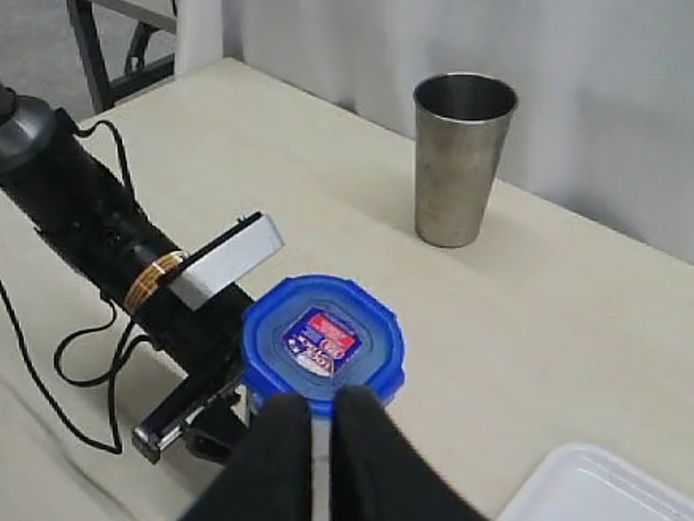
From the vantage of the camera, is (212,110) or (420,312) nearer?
(420,312)

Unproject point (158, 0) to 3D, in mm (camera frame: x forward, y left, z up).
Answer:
(1185, 289, 396)

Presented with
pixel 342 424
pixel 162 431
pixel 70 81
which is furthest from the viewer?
pixel 70 81

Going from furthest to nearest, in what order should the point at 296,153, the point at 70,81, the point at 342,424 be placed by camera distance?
1. the point at 70,81
2. the point at 296,153
3. the point at 342,424

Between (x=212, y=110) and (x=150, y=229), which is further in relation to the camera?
(x=212, y=110)

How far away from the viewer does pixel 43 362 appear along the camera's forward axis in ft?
2.043

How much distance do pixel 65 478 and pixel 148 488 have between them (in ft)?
0.196

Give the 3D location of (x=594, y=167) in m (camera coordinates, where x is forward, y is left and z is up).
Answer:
(0.776, -0.237, 0.089)

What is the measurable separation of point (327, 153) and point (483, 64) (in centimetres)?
19.2

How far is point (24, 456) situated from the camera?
21.82 inches

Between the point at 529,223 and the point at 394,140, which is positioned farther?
the point at 394,140

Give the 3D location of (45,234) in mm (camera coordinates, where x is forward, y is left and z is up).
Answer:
(503, 198, 17)

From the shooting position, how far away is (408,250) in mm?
753

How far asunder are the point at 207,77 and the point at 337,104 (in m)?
0.184

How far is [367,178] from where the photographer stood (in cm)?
84.1

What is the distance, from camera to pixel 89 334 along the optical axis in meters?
0.650

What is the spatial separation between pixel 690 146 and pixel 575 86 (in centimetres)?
11.2

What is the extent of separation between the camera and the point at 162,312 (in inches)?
18.94

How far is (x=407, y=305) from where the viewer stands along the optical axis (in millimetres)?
693

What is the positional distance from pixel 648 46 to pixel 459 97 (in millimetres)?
158

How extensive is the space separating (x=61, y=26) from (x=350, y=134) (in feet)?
7.241

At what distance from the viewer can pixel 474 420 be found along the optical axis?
599 millimetres

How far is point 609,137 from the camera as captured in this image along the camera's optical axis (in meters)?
0.750
